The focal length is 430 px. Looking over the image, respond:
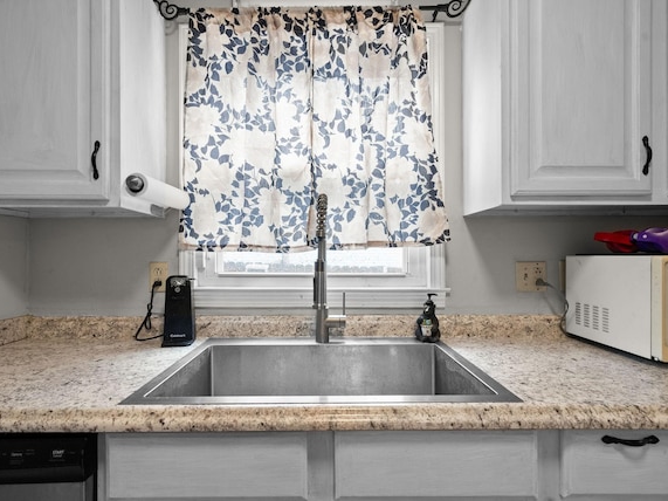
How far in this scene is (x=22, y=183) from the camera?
1242 mm

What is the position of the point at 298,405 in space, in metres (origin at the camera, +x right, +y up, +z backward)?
(-0.08, -0.34, -0.93)

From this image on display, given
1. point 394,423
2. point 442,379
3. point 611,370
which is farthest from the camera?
point 442,379

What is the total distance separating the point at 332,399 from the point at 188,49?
137cm

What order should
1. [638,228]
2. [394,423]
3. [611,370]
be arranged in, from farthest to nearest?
[638,228], [611,370], [394,423]

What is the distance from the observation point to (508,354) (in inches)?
55.3

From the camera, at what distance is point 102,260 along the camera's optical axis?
1.65 meters

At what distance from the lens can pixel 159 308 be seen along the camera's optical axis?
1661 millimetres

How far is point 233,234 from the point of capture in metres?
1.61

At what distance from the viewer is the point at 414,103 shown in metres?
1.63

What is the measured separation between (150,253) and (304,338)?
0.69 m

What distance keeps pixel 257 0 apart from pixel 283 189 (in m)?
0.77

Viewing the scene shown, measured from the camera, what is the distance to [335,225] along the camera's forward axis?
5.30 ft

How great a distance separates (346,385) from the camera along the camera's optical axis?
59.4 inches

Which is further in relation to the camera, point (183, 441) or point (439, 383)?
point (439, 383)

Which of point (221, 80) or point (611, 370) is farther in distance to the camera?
point (221, 80)

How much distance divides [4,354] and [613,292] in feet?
6.43

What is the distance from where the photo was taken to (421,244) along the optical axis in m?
1.63

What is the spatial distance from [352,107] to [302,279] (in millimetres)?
687

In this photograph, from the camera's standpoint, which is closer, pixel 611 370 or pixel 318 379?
pixel 611 370

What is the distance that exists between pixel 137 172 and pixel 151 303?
1.80 feet

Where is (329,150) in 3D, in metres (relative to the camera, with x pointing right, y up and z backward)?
(-0.02, 0.37, -1.61)

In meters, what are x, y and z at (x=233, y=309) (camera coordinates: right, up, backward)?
(-0.39, -0.23, -1.67)
